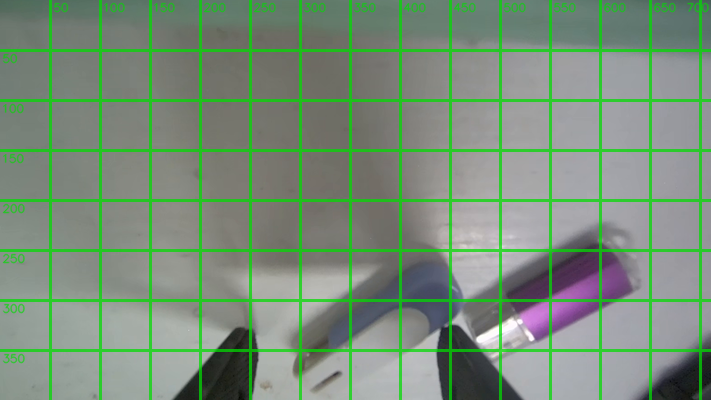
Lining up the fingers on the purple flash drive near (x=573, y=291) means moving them 6.3 cm right and 1.9 cm up.
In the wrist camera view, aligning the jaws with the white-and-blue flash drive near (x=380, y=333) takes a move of 0.9 cm right and 0.6 cm up.
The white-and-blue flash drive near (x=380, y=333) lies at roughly 9.1 cm from the camera.
